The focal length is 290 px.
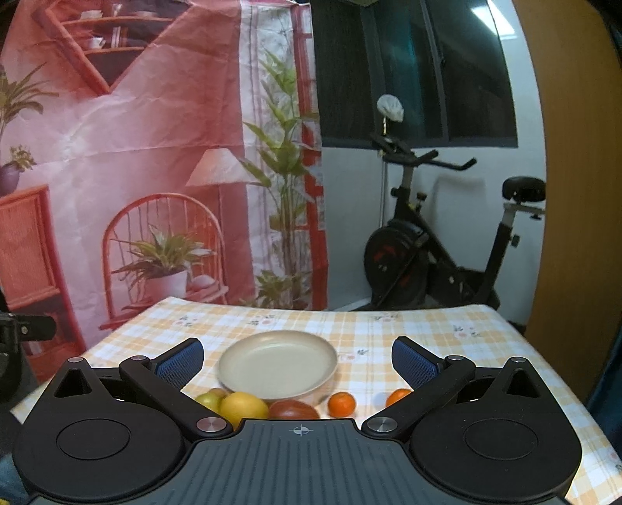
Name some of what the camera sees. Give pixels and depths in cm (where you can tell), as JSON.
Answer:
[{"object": "green-yellow fruit", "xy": [208, 400]}, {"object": "exercise bike", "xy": [439, 249], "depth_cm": 126.6}, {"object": "dark red fruit", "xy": [294, 410], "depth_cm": 29.8}, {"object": "checked tablecloth", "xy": [389, 334]}, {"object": "yellow lemon", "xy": [243, 406], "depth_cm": 32.4}, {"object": "empty beige plate", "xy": [278, 363], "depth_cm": 48.0}]

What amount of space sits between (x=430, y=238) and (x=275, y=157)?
2.720 ft

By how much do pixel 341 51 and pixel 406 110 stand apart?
63.6cm

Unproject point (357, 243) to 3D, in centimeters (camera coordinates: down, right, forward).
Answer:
(-17.5, 37.5, 179.0)

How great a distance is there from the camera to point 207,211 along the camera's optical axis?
89.5 cm

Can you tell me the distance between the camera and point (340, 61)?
5.326ft

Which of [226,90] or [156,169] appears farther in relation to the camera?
[226,90]

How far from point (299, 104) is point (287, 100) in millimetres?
63

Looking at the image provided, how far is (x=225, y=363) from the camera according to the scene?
464mm

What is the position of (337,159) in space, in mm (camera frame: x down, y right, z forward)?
(-664, 237, 1621)

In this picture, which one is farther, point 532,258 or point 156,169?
point 532,258

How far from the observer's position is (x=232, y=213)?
3.147 ft

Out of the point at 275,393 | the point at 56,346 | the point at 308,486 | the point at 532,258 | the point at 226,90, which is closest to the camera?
the point at 308,486

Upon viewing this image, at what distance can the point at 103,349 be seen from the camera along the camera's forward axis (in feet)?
1.718

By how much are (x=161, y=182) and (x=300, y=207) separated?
0.567 metres

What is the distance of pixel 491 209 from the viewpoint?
1.207 meters

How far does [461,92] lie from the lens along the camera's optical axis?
1.246m

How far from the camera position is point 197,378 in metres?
0.450
